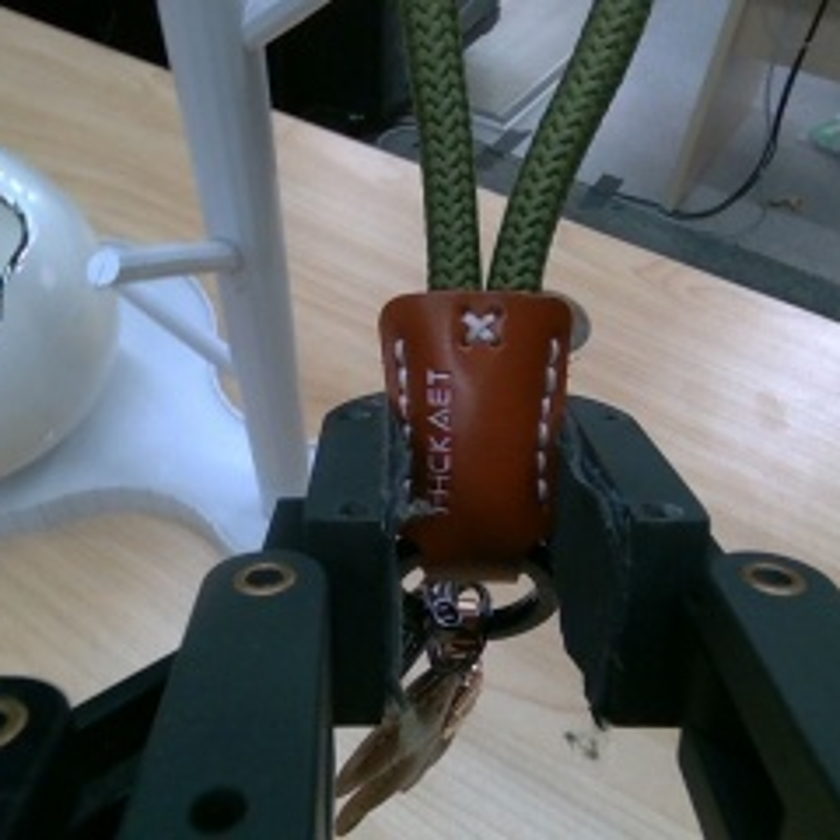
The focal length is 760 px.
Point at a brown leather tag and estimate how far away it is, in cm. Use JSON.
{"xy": [470, 341], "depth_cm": 8.6}
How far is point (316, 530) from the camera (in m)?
0.074
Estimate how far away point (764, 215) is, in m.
1.592
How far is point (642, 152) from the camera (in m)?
1.738
